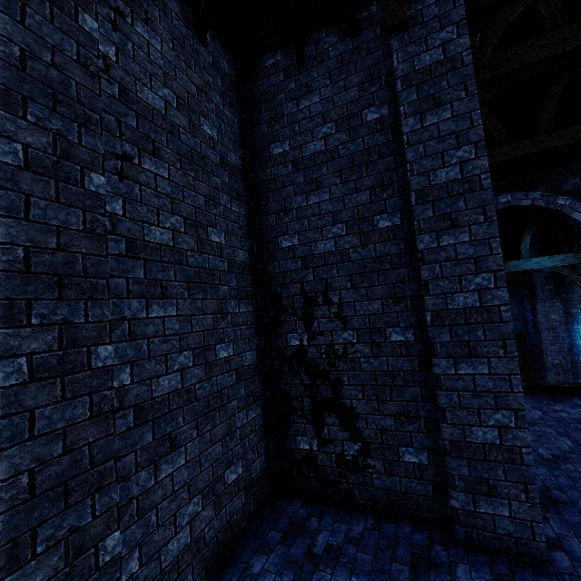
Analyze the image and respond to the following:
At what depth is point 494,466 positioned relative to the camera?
10.3ft

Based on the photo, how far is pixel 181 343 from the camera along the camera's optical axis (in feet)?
10.5

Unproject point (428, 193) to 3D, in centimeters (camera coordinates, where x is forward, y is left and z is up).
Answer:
(350, -167, 117)

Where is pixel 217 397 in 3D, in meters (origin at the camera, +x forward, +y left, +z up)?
(3.62, 0.91, -1.33)

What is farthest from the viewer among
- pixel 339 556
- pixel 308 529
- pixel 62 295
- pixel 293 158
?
pixel 293 158

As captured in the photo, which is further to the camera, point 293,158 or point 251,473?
point 293,158

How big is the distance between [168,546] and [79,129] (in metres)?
3.87

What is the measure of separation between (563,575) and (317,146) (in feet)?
18.7

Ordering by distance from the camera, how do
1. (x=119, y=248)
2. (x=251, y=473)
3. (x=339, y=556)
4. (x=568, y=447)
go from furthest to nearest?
(x=568, y=447) > (x=251, y=473) > (x=339, y=556) > (x=119, y=248)

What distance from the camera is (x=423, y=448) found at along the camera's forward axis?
3699mm

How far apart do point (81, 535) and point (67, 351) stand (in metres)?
1.34

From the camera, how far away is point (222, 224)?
414 cm

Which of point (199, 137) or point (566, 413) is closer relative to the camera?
point (199, 137)

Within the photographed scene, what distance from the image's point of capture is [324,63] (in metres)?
4.44

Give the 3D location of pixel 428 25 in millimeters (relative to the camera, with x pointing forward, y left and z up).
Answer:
(3568, -1689, 3251)

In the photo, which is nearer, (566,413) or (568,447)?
(568,447)

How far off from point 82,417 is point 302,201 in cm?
374

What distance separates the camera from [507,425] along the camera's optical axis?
3.11 m

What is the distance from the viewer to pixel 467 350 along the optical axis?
3285mm

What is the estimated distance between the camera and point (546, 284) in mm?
14750

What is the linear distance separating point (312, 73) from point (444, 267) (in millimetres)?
3611

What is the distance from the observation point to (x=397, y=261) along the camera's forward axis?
3.91 m

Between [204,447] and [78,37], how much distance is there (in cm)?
419
